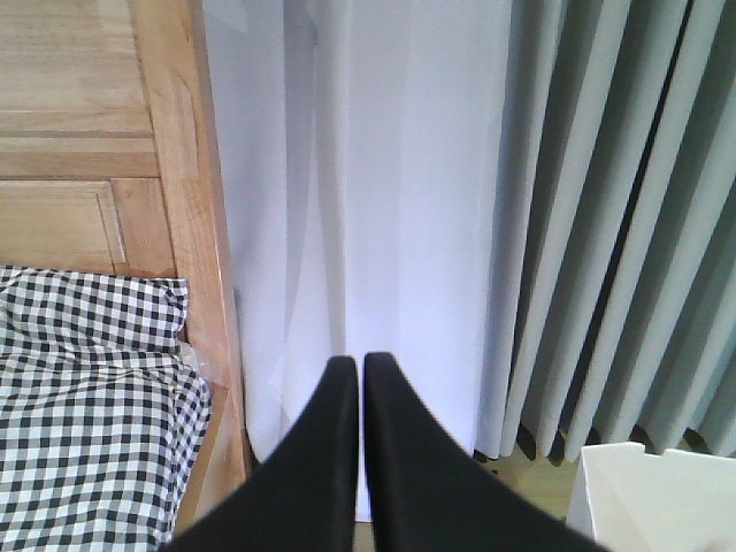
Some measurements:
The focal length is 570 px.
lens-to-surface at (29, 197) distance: 29.0 inches
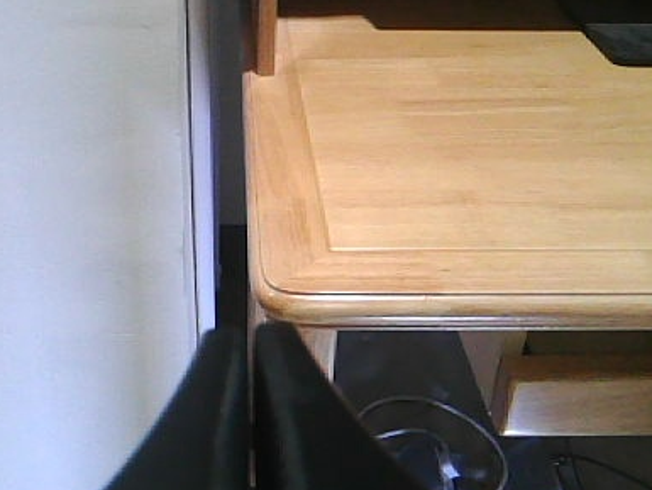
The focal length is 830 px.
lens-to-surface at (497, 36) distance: 31.3 inches
